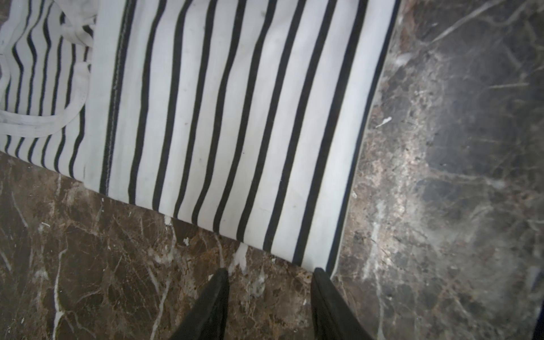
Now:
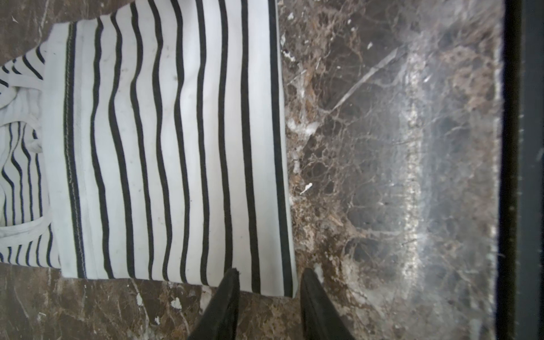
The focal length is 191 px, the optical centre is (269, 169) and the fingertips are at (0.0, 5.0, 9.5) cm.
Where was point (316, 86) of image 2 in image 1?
[417, 14]
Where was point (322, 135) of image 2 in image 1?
[413, 68]
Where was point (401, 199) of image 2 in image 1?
[486, 145]
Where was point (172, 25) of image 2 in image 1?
out of view
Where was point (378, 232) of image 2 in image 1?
[453, 175]
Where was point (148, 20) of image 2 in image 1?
out of view
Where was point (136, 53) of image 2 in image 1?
out of view
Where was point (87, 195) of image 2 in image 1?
[127, 109]
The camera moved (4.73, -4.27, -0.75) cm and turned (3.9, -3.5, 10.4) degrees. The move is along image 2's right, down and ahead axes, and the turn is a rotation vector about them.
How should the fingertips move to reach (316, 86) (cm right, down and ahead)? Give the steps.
Same point in image 1: (417, 14)
Lens distortion: small
Without the rotation = (417, 14) rotated by (-3.9, 3.5, -10.4) degrees = (398, 4)
Disparity in x = 398 - 316 = 82 px
Pixels from centre = 398 - 269 = 129 px
Depth = (focal length * move right - pixels from centre * move ahead) / disparity = (191 * 4.73 - 129 * (-0.75)) / 82 = (903.43 - (-96.75)) / 82 = 1000.18 / 82 = 12.2 cm
Right of the camera ≈ 3.0 cm
Down from the camera ≈ -5.0 cm
Offset = (right, down, depth) - fingertips = (3.0, -5.0, 12.2) - (0.0, 5.0, 9.5) = (3.0, -10.0, 2.7) cm
Is that point where the fingertips would close? no
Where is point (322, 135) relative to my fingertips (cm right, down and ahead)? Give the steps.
Same point in image 1: (413, 68)
Lens distortion: small
Without the rotation = (413, 68) rotated by (-3.9, 3.5, -10.4) degrees = (406, 55)
Disparity in x = 406 - 322 = 84 px
Pixels from centre = 406 - 269 = 137 px
Depth = (focal length * move right - pixels from centre * move ahead) / disparity = (191 * 4.73 - 137 * (-0.75)) / 84 = (903.43 - (-102.75)) / 84 = 1006.18 / 84 = 12.0 cm
Right of the camera = (x - centre x) * depth / focal length = (322 - 269) * 12.0 / 191 = 3.3 cm
Down from the camera = (y - centre y) * depth / focal length = (135 - 169) * 12.0 / 191 = -2.1 cm
Offset = (right, down, depth) - fingertips = (3.3, -2.1, 12.0) - (0.0, 5.0, 9.5) = (3.3, -7.1, 2.5) cm
Is that point where the fingertips would close? no
